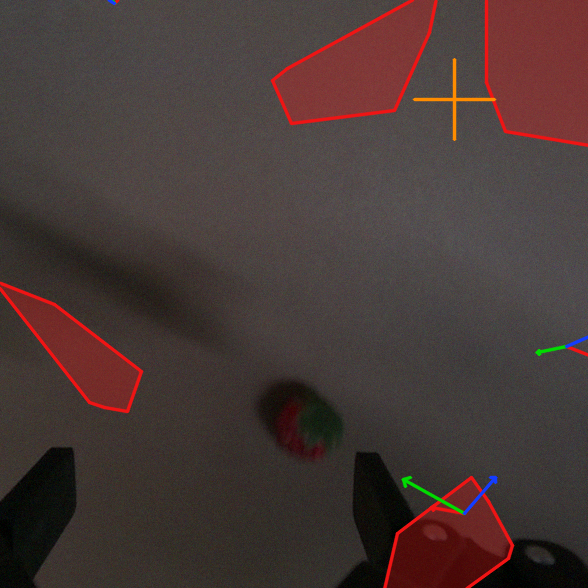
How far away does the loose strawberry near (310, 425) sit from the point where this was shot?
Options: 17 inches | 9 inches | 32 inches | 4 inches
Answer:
9 inches
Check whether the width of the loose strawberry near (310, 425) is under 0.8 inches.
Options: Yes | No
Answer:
No
